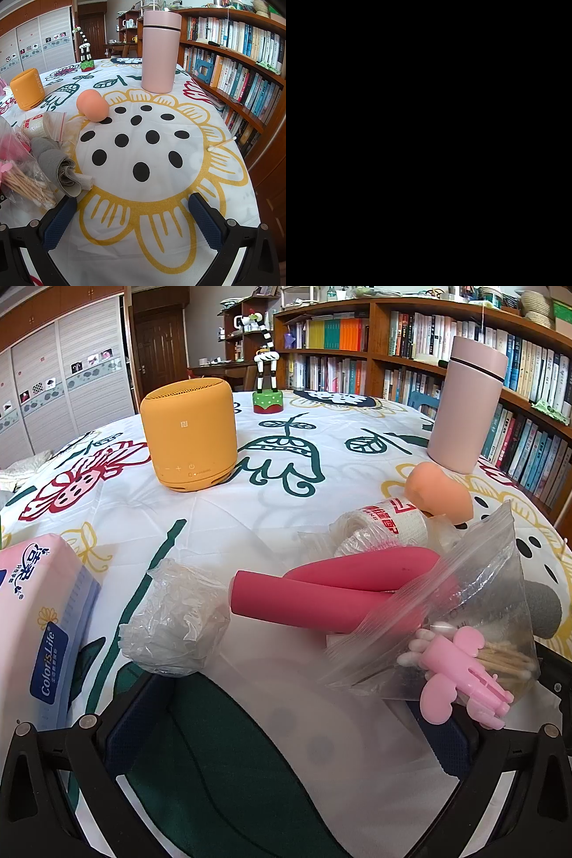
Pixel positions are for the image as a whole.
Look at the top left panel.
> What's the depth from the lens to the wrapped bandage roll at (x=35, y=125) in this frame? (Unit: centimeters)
12
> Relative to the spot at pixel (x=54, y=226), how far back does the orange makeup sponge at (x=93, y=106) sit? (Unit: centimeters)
10
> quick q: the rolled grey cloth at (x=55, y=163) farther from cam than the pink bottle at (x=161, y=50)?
No
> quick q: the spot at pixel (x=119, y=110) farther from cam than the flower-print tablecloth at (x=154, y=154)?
Yes
